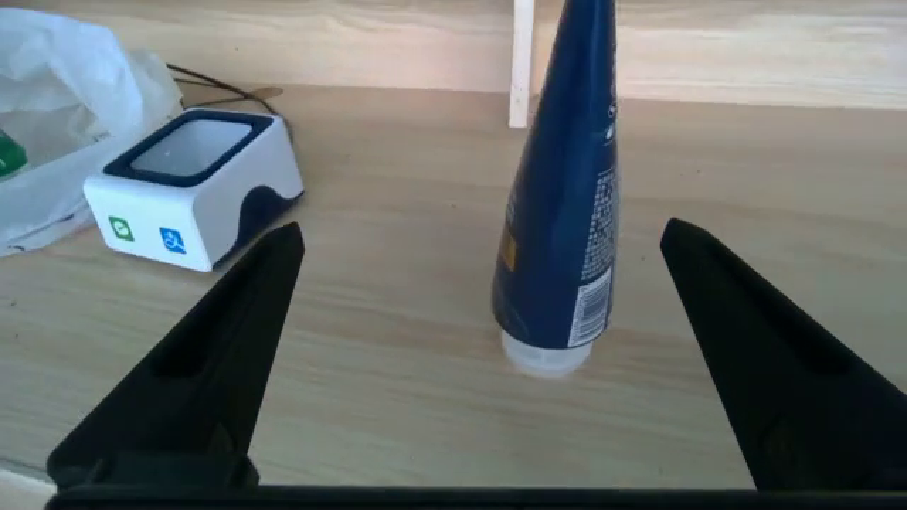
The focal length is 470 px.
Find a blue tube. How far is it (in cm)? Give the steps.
Pixel: (563, 213)
Opposite edges: (514, 183), (619, 192)
Size in pixels = sqrt((619 - 514)**2 + (192 - 183)**2) = 105 px
Physical size ~ 3.6 cm
Distance = focal length * physical size / size in pixels = 470 * 3.6 / 105 = 16.1 cm
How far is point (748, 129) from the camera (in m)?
0.439
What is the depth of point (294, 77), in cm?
62.3
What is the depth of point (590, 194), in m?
0.151
